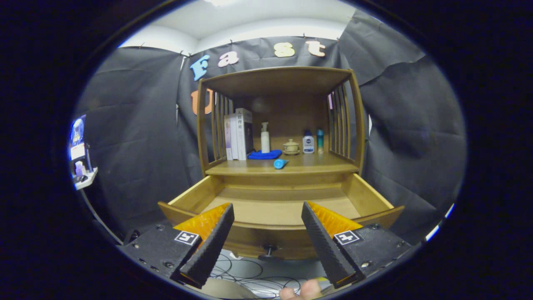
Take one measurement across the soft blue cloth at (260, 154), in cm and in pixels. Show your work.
True span ≈ 16.6 cm
Edge pixels: (248, 156), (281, 153)
Span in pixels = √((281 - 248)² + (156 - 153)²) = 33 px
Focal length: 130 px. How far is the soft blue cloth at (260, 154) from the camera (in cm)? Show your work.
Distance from the camera = focal length × true span / span in pixels = 130 × 16.6 / 33 = 65.4 cm
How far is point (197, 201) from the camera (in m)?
0.347
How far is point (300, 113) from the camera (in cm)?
73.2
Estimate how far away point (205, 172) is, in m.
0.434
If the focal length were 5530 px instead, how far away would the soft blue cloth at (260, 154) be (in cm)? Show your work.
Distance from the camera = focal length × true span / span in pixels = 5530 × 16.6 / 33 = 2781.8 cm
